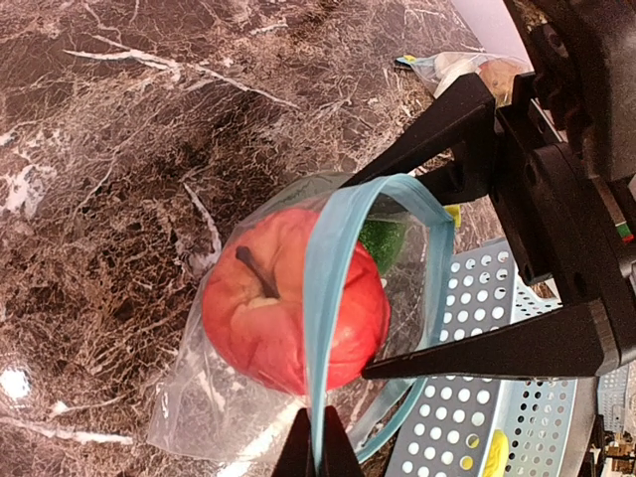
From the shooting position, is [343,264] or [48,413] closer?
[343,264]

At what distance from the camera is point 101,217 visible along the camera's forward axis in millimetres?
156

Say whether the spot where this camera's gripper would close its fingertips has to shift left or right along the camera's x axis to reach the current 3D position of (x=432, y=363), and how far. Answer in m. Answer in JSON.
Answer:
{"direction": "right", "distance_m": 0.034}

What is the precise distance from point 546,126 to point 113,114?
21.3 cm

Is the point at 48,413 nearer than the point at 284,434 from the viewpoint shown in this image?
Yes

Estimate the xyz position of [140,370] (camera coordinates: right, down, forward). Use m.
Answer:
(-0.087, 0.067, 0.152)

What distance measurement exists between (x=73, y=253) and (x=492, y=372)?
18.4 centimetres

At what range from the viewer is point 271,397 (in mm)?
188

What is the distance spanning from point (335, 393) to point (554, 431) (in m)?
0.27

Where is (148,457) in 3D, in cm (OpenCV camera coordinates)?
(-8.5, 11.5, 14.1)

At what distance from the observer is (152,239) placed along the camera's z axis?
0.17m

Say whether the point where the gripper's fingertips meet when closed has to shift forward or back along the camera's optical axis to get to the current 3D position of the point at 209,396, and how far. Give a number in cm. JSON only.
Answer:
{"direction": "forward", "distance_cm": 7.5}

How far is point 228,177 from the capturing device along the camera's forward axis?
0.20 metres

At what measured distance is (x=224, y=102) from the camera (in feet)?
0.68

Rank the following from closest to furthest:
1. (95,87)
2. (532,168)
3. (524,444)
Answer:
1. (532,168)
2. (95,87)
3. (524,444)

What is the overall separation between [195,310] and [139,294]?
0.03 meters

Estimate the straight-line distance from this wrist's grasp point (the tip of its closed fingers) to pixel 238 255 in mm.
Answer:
63

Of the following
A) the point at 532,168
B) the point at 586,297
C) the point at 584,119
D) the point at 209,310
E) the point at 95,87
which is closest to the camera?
the point at 584,119

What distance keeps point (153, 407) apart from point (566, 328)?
18.1 centimetres

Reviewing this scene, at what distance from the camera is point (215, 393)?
17.0cm

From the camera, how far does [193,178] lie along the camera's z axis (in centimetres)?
18.8

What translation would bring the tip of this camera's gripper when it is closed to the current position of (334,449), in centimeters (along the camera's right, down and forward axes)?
(0.3, -0.6, -2.5)

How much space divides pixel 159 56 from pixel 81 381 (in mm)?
199

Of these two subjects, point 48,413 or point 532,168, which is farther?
point 48,413

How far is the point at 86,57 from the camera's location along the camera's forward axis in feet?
0.53

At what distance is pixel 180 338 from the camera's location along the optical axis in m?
0.17

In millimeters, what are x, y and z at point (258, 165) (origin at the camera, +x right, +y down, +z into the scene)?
(-32, -47, 213)
